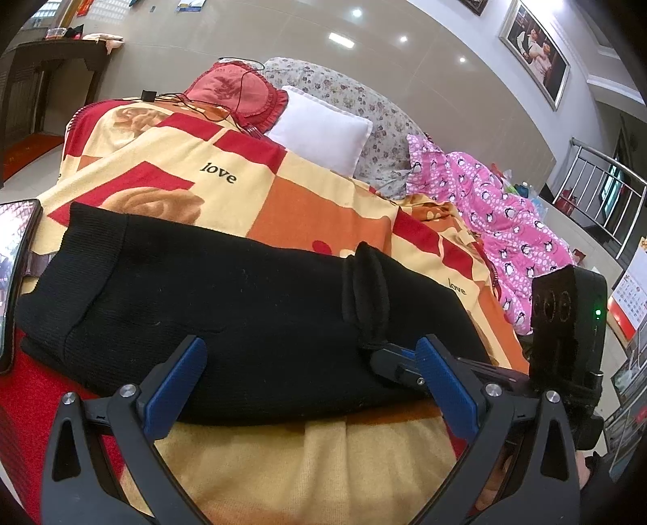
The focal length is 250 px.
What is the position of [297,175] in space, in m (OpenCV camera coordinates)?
(-0.020, -0.137, 0.372)

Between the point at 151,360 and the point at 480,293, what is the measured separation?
557mm

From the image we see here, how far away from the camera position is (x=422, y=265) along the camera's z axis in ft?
1.30

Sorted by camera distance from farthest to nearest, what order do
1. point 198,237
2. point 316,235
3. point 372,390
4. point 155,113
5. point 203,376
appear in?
1. point 155,113
2. point 316,235
3. point 198,237
4. point 372,390
5. point 203,376

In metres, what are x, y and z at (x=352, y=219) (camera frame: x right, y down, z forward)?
(0.064, -0.066, 0.368)

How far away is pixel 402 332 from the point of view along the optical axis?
18.5cm

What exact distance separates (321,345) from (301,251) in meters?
0.10

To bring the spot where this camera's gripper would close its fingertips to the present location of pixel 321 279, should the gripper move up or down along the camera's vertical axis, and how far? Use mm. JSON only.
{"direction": "up", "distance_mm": 22}

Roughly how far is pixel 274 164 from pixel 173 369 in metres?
0.34

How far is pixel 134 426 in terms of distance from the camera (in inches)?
1.76

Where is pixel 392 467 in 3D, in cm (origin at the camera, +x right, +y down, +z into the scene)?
(5.3, 13.0, 11.3)

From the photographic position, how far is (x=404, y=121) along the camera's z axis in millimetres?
959

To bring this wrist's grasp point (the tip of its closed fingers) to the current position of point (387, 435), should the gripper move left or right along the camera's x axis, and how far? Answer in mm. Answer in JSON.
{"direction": "right", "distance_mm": 52}

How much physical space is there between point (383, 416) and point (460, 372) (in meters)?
0.10

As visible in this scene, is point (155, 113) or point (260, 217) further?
point (155, 113)

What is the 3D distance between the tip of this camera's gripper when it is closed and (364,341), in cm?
5.3

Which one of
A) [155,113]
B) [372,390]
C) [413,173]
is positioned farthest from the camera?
[413,173]

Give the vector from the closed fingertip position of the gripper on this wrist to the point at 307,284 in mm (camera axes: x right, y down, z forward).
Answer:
(-2, -19, 60)

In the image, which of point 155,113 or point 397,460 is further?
point 155,113

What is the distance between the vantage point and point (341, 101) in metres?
0.89

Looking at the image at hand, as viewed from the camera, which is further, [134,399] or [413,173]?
[413,173]

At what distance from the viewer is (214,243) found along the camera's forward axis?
0.18 meters

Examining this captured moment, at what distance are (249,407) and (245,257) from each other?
11.1 cm

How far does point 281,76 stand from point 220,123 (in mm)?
422

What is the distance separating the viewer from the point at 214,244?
17.7 centimetres

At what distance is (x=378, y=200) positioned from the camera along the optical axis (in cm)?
42.6

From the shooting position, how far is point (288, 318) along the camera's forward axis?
0.16 meters
